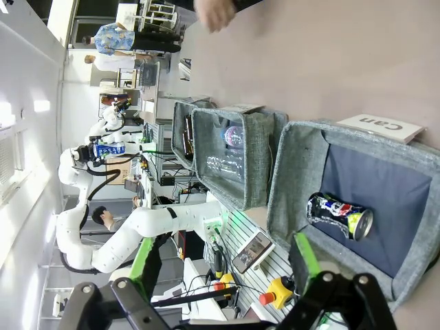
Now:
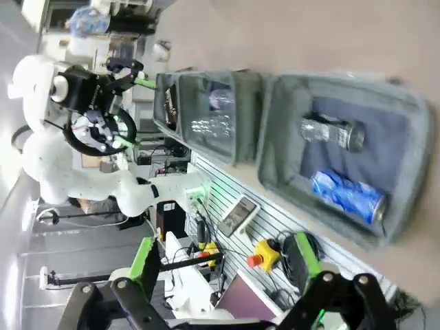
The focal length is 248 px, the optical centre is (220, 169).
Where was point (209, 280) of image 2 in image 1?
[222, 307]
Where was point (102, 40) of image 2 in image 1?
[128, 56]
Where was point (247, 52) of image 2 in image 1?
[263, 87]
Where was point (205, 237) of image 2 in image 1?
[222, 266]
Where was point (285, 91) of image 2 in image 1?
[298, 138]
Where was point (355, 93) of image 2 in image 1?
[374, 144]
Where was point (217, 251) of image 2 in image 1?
[233, 283]
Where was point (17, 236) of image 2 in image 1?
[40, 247]
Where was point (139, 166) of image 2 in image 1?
[162, 186]
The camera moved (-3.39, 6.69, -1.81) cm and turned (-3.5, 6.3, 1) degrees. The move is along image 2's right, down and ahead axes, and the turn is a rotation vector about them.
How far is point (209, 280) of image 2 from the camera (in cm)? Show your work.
Match in image 1: (222, 307)
Lens distortion: too large to triangulate
Depth by eye ≈ 105.4 cm
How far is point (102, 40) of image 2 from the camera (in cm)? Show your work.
Match in image 1: (128, 56)
Lens distortion: too large to triangulate
Depth by eye ≈ 370.5 cm
